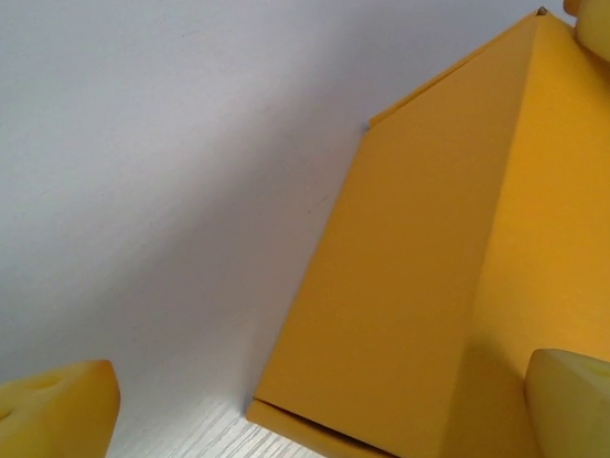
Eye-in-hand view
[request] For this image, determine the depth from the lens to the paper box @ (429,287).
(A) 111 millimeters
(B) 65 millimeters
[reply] (A)
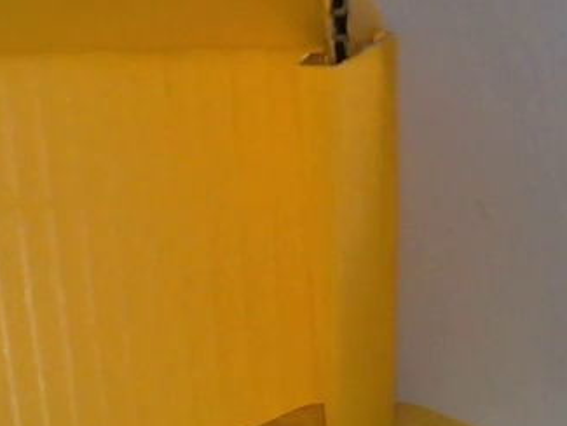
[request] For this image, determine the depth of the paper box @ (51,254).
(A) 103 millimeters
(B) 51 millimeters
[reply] (A)
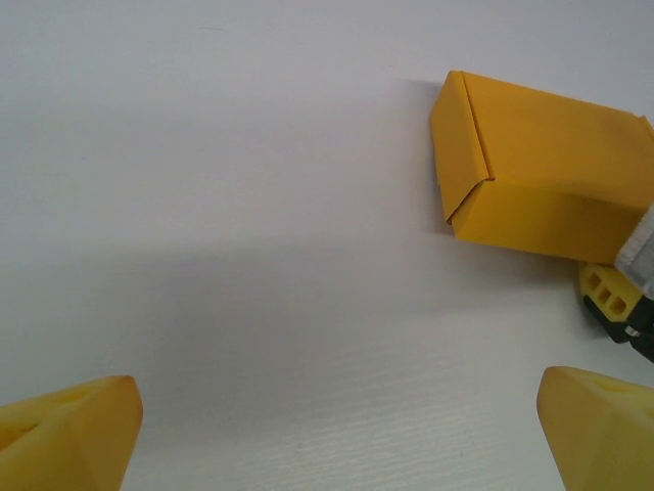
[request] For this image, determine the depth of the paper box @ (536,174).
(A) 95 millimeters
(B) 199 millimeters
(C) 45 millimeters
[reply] (B)
